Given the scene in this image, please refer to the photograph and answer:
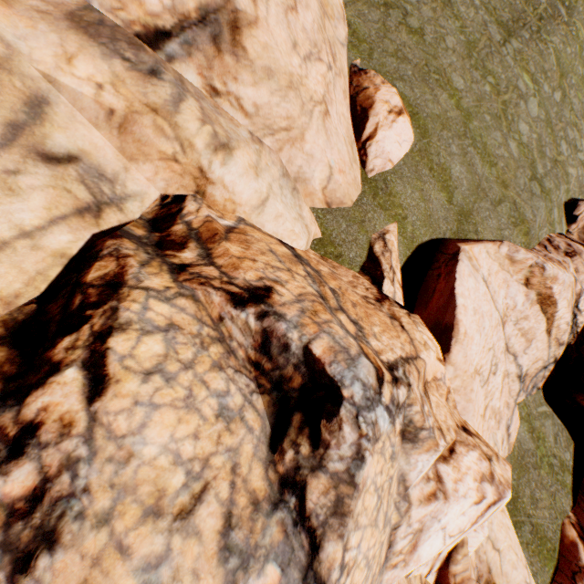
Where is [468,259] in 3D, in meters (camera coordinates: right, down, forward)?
(5.32, -0.98, 8.80)

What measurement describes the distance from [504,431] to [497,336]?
3788mm

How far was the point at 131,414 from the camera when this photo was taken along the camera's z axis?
2447 millimetres

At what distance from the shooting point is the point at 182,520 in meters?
2.28

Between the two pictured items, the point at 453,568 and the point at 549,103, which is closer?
the point at 453,568

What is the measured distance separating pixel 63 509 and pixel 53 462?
0.33m

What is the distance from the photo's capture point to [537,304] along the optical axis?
35.5 feet

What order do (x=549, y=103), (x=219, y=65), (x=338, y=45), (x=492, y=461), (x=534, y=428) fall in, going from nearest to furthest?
1. (x=492, y=461)
2. (x=219, y=65)
3. (x=338, y=45)
4. (x=534, y=428)
5. (x=549, y=103)

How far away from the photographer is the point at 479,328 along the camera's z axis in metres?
8.48

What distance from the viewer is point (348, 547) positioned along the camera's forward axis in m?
2.88

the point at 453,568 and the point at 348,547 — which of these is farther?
the point at 453,568

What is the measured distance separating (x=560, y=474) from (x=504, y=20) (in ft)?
68.0

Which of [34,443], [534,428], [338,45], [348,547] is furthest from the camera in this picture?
[534,428]

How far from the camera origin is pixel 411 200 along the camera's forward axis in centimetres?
946

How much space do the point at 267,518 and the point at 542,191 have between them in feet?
54.8

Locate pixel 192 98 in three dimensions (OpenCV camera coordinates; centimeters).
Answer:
(-162, -315, 475)

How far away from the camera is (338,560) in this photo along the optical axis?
9.00 ft

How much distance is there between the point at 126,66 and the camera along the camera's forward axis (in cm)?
432

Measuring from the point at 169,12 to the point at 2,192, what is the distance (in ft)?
16.2

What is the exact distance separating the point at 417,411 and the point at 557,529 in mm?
11645

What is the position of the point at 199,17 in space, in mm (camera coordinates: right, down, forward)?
(-1865, -5521, 5879)

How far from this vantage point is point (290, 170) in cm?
751

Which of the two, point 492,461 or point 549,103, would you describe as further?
point 549,103
